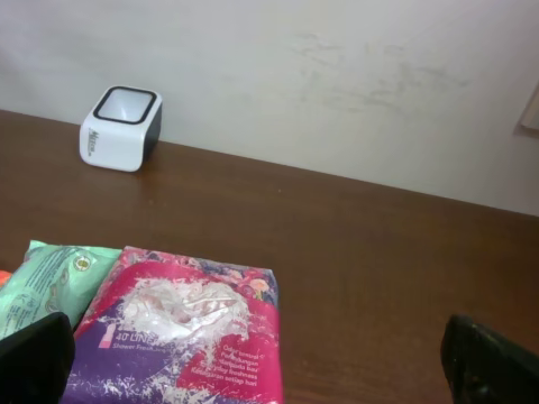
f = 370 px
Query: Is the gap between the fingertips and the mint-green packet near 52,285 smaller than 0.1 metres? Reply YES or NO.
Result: NO
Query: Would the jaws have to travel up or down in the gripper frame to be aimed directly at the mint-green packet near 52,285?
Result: down
